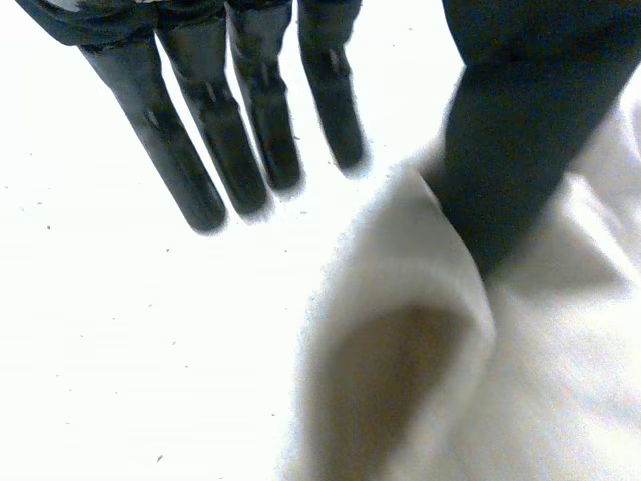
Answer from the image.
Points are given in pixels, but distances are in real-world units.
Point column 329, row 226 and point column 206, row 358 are 23.7 centimeters apart.
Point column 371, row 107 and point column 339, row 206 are 18.5 centimeters apart.
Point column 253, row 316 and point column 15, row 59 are 40.0 centimeters apart.
